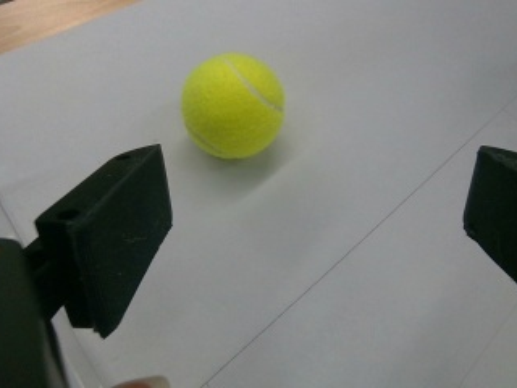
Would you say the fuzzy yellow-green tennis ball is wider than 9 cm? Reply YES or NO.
NO

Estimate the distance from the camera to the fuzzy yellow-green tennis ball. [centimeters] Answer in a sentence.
It's roughly 19.8 cm from the lens.

